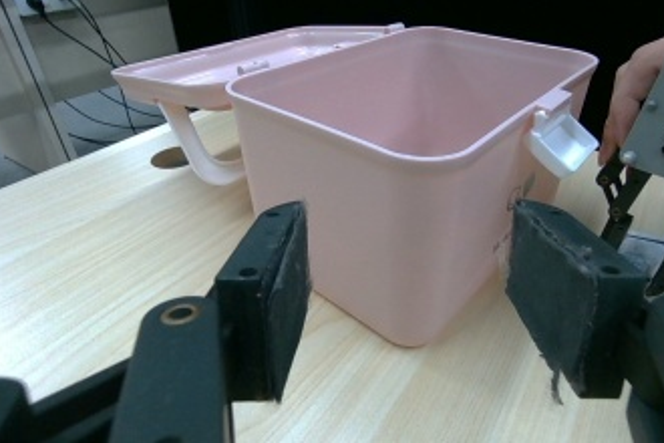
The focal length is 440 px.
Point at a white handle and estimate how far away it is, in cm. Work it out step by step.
Location: (220, 172)
Edge pixels: (166, 118), (232, 180)
Size in the image = √((232 − 166)² + (180 − 118)²) = 91 px
Physical size ≈ 6.5 cm
Distance from the camera = focal length × physical size ÷ size in the image = 440 × 6.5 ÷ 91 = 31.4 cm
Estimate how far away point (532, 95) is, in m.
0.348
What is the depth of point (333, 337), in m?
0.260
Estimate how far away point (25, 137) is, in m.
1.458
